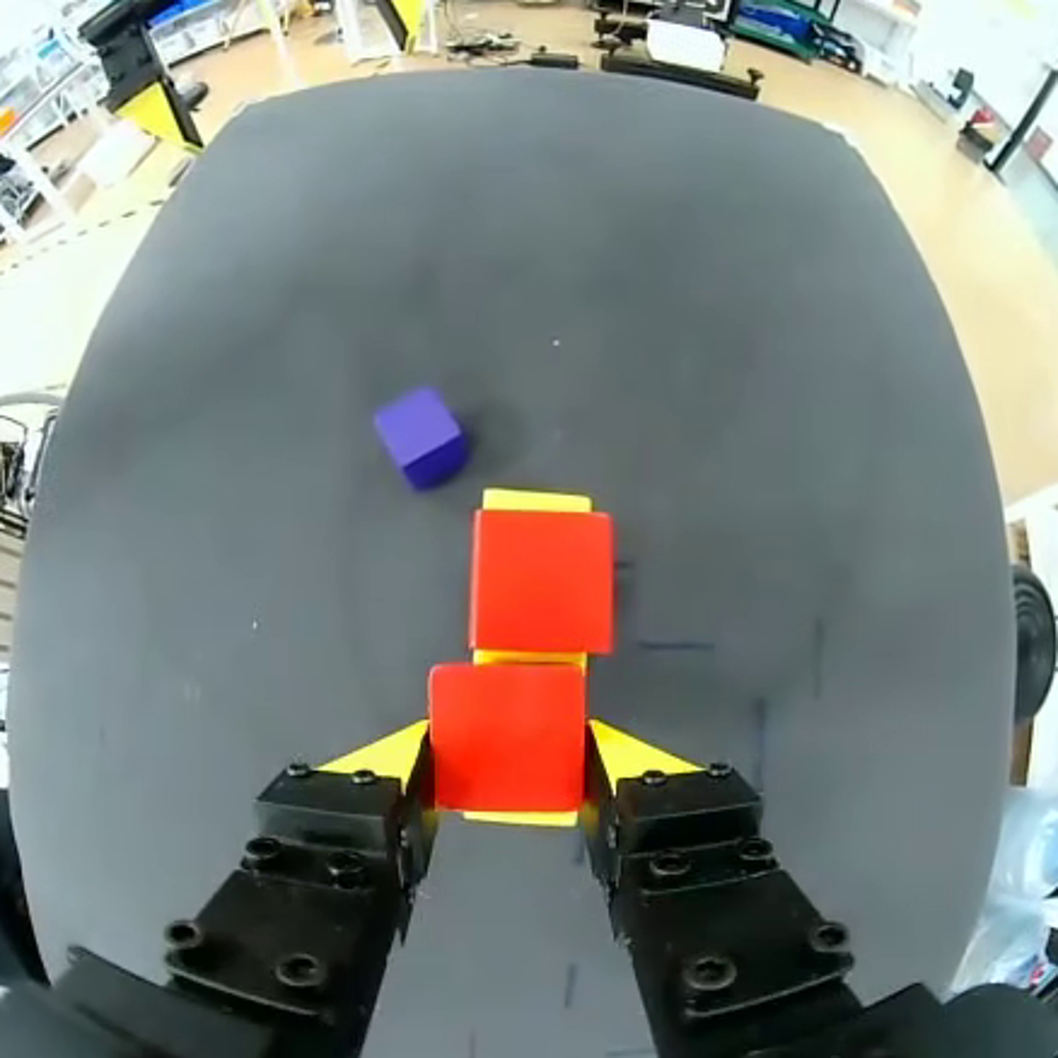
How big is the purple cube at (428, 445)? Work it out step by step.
Real size: about 4.3 cm
Edge pixels: (399, 399), (449, 479)
Apparent size = sqrt((449 - 399)^2 + (479 - 399)^2) = 94 px
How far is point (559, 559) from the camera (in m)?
0.106
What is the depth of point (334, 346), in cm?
25.5
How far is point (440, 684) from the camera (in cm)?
10.0
